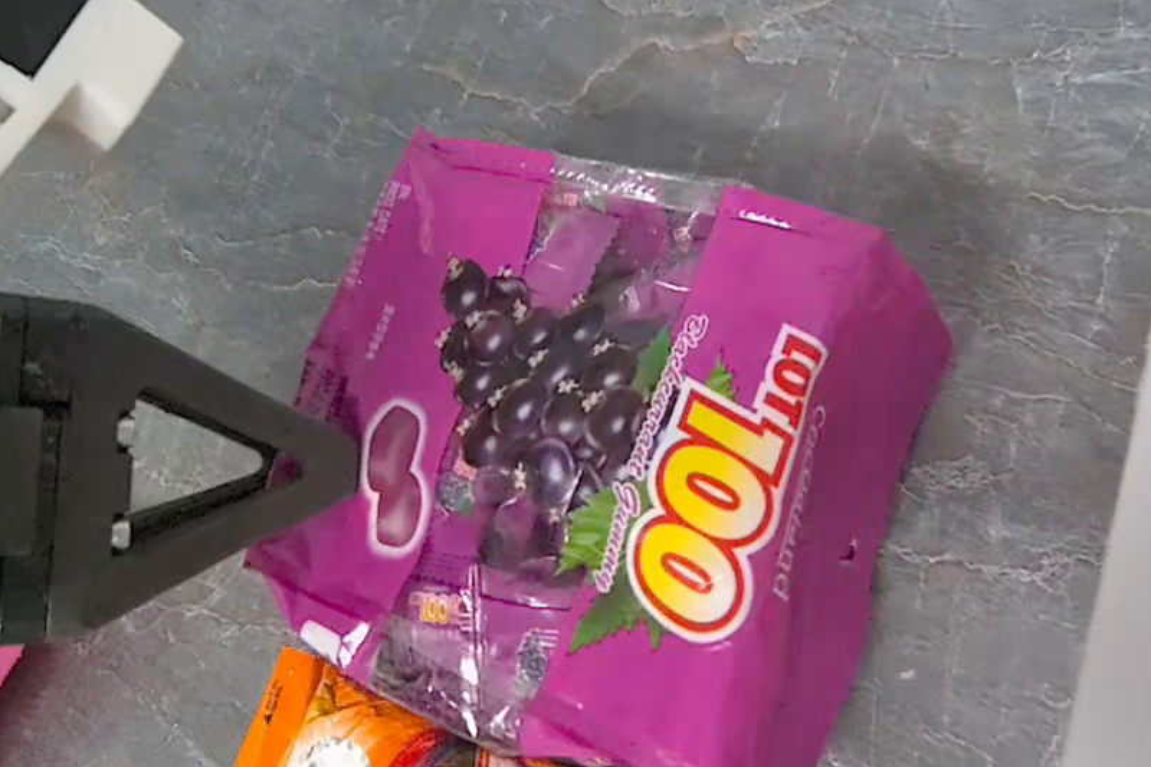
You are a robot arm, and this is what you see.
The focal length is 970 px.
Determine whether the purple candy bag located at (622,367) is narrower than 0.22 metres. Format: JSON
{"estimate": true}
